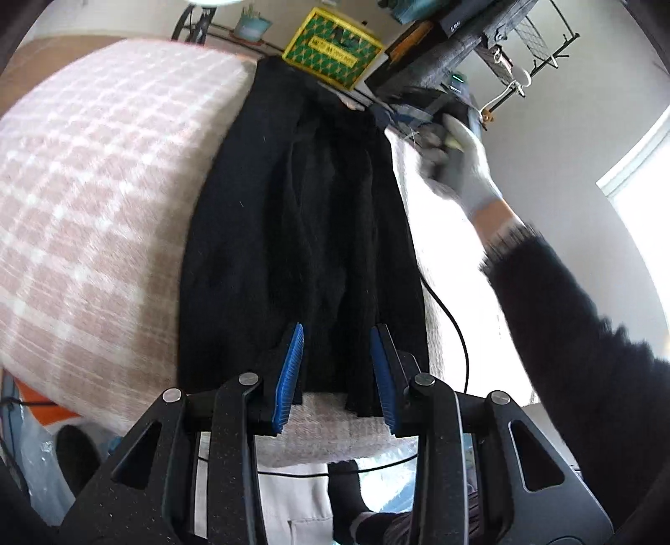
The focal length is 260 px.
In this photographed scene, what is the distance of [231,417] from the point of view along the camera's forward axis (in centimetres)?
6.0

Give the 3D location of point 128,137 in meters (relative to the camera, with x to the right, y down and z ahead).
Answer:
(-0.209, -0.131, 0.178)

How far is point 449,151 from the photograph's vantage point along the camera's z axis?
1.031 ft

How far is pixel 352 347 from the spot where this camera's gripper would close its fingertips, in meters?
0.073

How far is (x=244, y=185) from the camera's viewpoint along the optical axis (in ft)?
0.712

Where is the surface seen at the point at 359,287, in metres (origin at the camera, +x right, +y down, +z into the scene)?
(0.022, 0.018, 0.221)

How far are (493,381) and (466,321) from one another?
128 mm

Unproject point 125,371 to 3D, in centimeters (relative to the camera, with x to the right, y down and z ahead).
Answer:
(-12.6, 6.3, 11.0)

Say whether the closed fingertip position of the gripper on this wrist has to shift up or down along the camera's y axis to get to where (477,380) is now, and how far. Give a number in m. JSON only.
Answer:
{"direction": "down", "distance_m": 0.138}

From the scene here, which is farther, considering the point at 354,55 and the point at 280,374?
the point at 354,55

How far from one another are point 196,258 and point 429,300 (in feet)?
0.914

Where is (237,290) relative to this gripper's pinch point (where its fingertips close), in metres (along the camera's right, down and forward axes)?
(-0.064, -0.019, 0.035)

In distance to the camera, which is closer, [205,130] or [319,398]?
[319,398]

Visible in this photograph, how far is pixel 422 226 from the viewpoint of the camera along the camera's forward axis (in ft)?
1.350

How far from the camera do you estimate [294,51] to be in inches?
30.25

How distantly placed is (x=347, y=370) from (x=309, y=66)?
3.625ft

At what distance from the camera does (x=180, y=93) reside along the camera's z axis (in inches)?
9.89

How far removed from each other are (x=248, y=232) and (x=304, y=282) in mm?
59

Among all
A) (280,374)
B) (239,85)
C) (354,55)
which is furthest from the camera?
(354,55)

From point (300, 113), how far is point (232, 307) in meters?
0.316

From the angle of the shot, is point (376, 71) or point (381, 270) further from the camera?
point (376, 71)

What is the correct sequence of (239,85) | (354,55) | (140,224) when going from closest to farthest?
(140,224)
(239,85)
(354,55)

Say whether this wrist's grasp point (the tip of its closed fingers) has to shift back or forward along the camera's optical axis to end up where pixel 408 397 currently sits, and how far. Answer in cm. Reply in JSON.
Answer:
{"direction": "back", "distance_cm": 6.0}

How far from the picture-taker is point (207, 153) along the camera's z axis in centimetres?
23.4

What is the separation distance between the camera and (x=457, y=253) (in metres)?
0.449

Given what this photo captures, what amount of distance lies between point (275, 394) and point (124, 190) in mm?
206

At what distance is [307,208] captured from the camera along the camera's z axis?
24.9 cm
